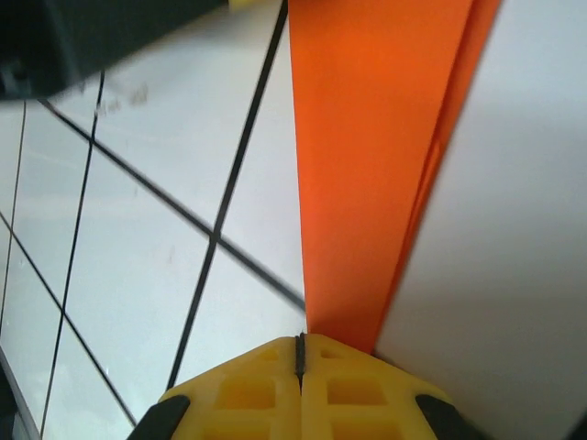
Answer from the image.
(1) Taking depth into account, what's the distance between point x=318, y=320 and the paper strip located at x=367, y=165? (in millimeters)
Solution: 40
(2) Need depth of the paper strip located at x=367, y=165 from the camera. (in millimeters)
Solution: 79
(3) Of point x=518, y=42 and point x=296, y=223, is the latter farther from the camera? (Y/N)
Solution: Y
